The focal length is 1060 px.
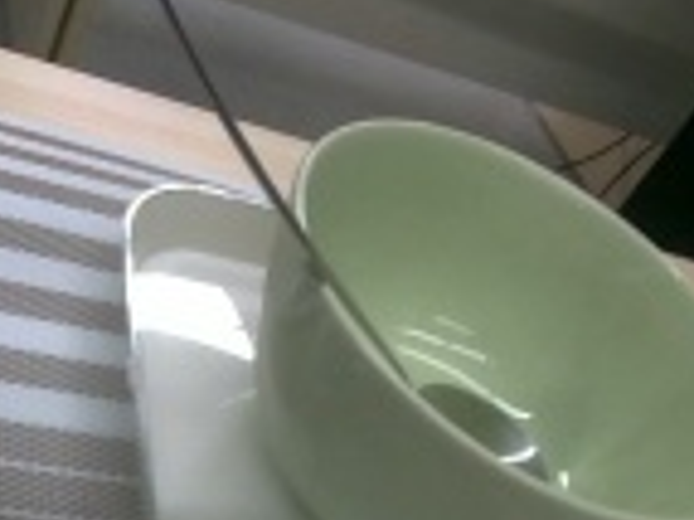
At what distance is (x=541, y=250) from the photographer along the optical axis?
281 millimetres

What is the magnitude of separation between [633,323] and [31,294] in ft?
0.501

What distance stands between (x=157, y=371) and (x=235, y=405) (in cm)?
2.1

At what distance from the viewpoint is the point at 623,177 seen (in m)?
2.148

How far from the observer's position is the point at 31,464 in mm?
220

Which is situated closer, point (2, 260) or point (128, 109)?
point (2, 260)

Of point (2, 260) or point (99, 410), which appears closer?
point (99, 410)

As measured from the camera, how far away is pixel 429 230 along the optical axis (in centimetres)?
27.4

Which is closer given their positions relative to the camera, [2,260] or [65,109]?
[2,260]

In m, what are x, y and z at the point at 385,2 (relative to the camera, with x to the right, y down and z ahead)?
(0.052, -0.369, 1.592)

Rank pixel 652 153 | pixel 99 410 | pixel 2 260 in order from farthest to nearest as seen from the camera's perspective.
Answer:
pixel 652 153
pixel 2 260
pixel 99 410

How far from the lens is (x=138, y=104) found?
1.289ft

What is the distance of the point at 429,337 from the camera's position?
11.29 inches

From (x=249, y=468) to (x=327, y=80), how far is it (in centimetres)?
176.7

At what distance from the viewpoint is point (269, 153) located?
40.1 centimetres

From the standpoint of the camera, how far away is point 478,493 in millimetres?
190

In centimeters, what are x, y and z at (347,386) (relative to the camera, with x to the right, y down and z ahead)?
(0.0, 2.4, 19.7)

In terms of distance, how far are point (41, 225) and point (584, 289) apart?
14.4cm

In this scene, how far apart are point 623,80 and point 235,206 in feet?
5.253

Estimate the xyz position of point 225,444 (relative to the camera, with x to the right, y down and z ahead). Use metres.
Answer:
(-0.029, 0.045, 0.249)

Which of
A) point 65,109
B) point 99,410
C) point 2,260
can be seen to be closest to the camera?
point 99,410

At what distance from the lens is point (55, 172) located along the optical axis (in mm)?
302
